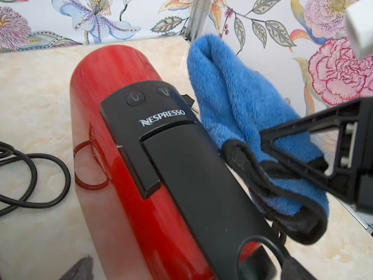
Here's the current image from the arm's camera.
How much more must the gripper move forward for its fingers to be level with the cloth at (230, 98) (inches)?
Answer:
4.7
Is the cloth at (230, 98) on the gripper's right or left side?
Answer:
right
